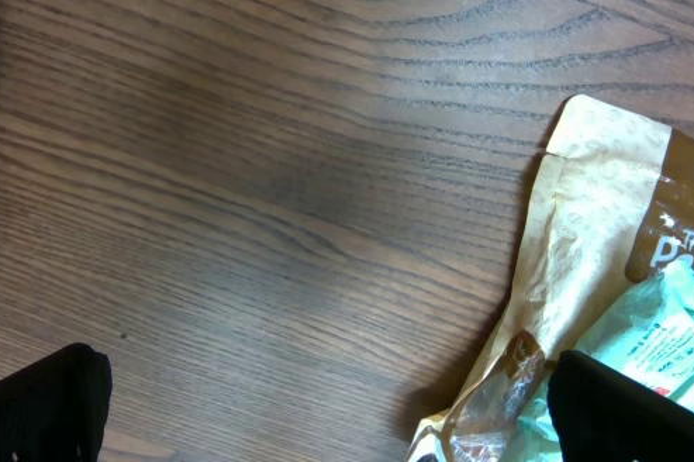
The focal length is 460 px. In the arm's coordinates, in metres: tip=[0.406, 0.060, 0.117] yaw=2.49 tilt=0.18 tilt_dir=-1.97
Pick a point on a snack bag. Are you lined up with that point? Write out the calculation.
Snack bag: pixel (645, 200)
Where the gripper would land: (333, 209)
Offset right in the image ≈ 0.130 m
Offset up in the image ≈ 0.011 m
Image right, in the arm's axes = (cos(yaw), sin(yaw)) = (cos(2.49), sin(2.49)) = (-0.795, 0.606)
Image up, in the arm's axes = (-sin(yaw), cos(yaw)) = (-0.606, -0.795)
Move = offset right · image right + offset up · image up = 0.130 · (-0.795, 0.606) + 0.011 · (-0.606, -0.795) = (-0.110, 0.070) m
New position = tip + move = (0.406, 0.060) + (-0.110, 0.070) = (0.296, 0.130) m
Length of the move = √((-0.110)² + 0.070²) = 0.130 m
Lined up (within 0.02 m)? 0.130 ≥ 0.02, so no
